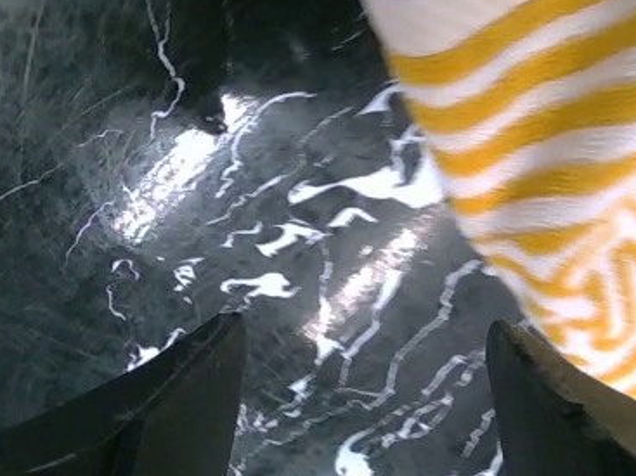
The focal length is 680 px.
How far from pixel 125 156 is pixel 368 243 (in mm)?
76

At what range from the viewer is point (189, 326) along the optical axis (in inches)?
8.67

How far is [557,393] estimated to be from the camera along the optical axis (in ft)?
0.316

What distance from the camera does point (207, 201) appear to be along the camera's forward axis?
19.6 centimetres

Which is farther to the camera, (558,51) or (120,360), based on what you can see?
(120,360)

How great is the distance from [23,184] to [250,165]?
60 millimetres

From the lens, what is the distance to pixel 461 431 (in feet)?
0.893

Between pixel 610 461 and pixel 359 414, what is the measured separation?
0.615 ft

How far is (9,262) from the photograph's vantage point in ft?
0.649

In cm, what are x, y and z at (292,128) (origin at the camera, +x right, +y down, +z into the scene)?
(-0.7, -3.0, 18.7)

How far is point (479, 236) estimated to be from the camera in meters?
0.200

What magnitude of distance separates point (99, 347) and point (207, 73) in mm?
98

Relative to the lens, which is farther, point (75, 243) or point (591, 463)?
point (75, 243)

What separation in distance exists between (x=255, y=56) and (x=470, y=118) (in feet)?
0.188

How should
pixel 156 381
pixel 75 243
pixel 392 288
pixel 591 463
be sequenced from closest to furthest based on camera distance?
pixel 591 463 < pixel 156 381 < pixel 75 243 < pixel 392 288

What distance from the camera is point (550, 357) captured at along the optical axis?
0.113 metres

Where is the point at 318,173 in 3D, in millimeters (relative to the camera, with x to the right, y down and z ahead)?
(0, -18, 196)

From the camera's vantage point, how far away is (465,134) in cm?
17.7

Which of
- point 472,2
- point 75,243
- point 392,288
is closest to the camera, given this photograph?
point 472,2

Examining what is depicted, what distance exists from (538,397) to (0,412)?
0.189 meters

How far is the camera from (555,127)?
17.3 cm

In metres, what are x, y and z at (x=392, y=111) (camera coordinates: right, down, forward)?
(0.021, -0.035, 0.188)

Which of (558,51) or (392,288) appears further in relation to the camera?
(392,288)
